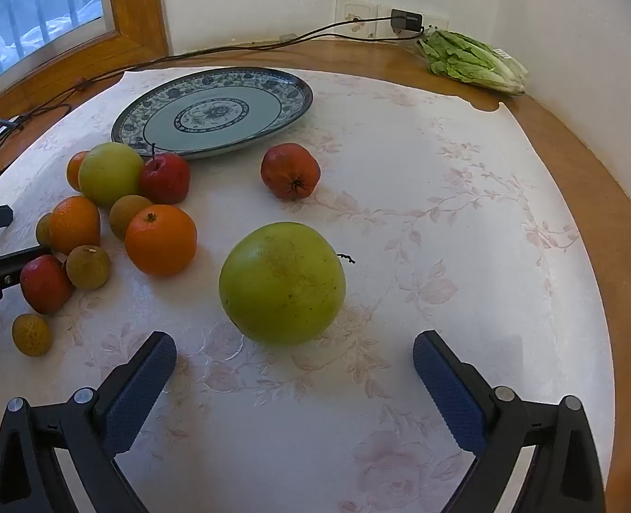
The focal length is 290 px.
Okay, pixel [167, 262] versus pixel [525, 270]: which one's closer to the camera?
pixel [167, 262]
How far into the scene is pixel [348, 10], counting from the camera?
40.6 centimetres
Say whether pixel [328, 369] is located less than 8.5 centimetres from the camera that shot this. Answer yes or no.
no
